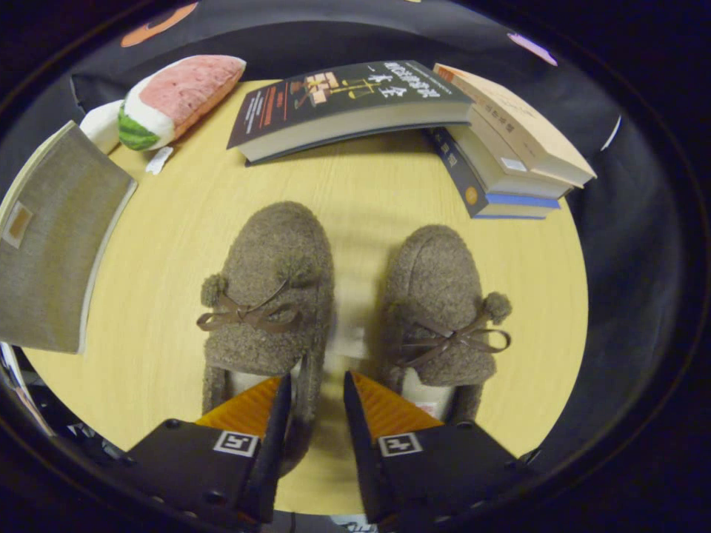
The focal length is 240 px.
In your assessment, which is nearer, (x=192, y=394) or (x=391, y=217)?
(x=192, y=394)

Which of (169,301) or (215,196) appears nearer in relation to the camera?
(169,301)

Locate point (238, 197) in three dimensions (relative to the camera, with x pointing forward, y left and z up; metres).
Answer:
(0.224, 0.123, 0.087)

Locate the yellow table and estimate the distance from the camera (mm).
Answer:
(180,222), 204 mm

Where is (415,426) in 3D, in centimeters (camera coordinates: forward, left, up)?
(7.5, -2.8, -7.5)

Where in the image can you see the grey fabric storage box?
(47,244)

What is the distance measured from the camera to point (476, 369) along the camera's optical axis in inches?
4.33

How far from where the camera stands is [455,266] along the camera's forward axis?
0.494 feet

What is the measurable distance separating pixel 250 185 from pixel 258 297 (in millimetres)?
174

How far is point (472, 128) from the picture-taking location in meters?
0.200

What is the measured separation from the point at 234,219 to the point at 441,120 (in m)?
0.254

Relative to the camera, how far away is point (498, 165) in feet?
0.605

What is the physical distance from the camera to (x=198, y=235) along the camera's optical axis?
0.664 feet

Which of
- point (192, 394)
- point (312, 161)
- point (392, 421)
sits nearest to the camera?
point (392, 421)

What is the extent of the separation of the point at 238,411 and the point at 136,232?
10.50 inches

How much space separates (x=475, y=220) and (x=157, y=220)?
0.375 metres

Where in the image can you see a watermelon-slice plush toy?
(172, 101)

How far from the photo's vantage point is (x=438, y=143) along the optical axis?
27.7 cm

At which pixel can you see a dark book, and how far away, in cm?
(350,104), 18.4 cm

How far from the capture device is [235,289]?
127 mm

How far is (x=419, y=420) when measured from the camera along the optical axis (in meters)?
0.079
